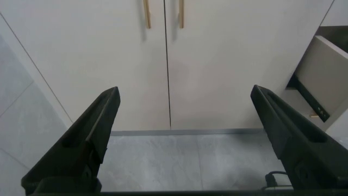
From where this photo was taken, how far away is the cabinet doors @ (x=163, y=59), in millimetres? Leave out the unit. 525
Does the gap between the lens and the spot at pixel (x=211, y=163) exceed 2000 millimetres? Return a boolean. false
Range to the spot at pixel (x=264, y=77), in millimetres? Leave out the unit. 583
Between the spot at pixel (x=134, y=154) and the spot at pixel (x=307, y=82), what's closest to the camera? spot at pixel (x=307, y=82)
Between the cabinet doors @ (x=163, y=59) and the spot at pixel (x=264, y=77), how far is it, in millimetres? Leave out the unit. 340
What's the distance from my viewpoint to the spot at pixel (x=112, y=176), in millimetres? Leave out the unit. 723
